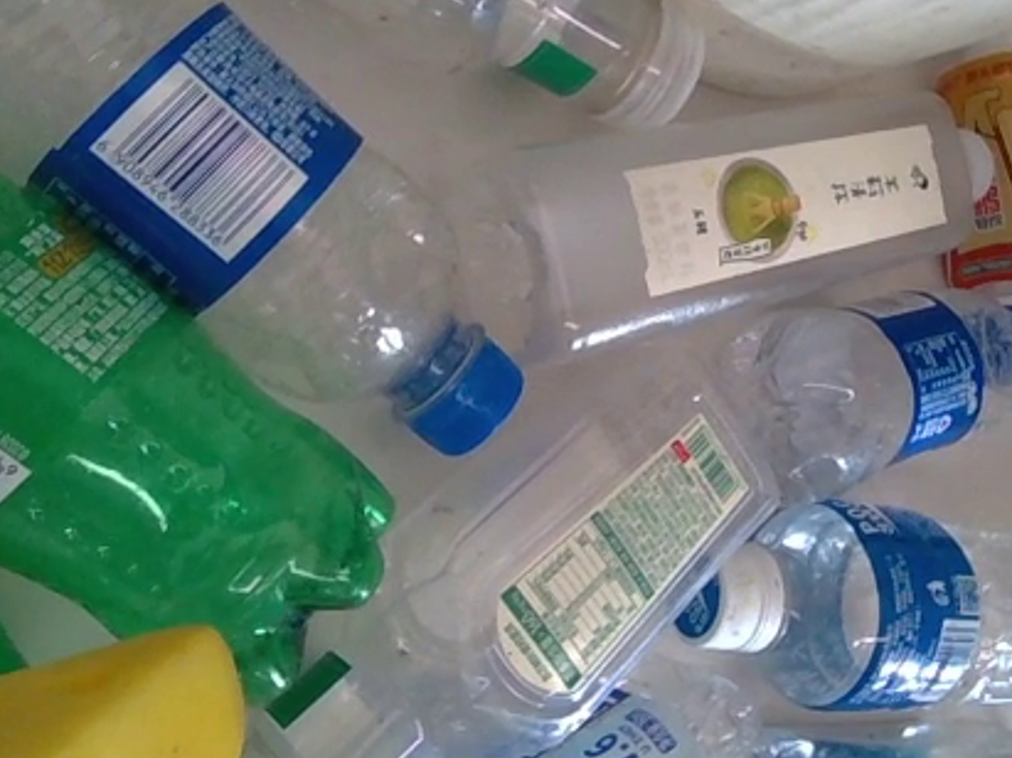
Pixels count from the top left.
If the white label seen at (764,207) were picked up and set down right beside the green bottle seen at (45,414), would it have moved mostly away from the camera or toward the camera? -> Toward the camera
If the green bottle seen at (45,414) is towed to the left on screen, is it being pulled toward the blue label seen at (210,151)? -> No
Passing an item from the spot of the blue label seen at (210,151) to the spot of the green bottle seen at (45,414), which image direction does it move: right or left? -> Left
